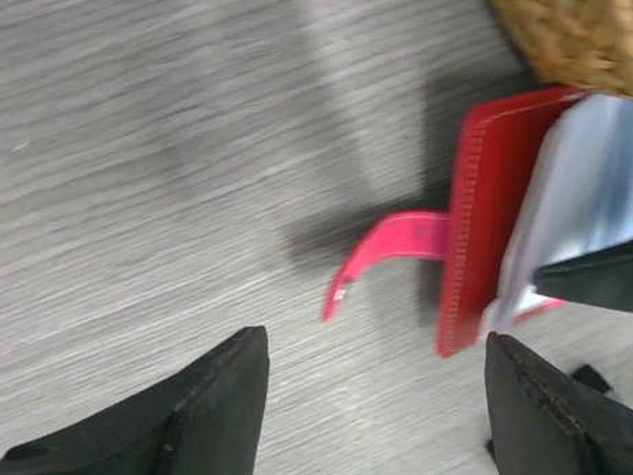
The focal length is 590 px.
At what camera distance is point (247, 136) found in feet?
0.606

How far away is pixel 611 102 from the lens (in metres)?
0.196

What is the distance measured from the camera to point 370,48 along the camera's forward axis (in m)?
0.182

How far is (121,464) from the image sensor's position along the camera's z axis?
2.72 inches

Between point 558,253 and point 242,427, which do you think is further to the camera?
point 558,253

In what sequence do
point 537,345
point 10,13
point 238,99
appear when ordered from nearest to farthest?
1. point 10,13
2. point 238,99
3. point 537,345

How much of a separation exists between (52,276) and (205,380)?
0.340 ft

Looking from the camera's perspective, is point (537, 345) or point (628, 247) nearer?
point (628, 247)

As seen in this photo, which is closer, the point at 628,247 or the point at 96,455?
the point at 96,455

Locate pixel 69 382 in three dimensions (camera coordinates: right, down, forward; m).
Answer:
(-0.083, 0.049, 0.208)

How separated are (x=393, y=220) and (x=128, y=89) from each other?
92 mm

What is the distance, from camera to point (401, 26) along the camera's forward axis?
18.1 cm

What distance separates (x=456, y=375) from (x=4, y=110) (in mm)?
197

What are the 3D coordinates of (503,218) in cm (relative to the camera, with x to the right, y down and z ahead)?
(6.6, -0.7, 20.3)

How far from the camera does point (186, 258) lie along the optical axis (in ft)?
0.651

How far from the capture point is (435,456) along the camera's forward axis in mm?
284

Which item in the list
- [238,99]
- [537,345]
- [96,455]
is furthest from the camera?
[537,345]

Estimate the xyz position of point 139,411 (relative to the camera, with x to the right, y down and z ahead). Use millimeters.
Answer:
(-27, 27, 93)

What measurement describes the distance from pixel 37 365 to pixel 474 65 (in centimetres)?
17.3

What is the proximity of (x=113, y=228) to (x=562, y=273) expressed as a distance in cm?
15.4

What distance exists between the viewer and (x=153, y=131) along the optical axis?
0.177 metres

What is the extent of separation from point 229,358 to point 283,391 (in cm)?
12.3

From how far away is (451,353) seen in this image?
23.3 centimetres
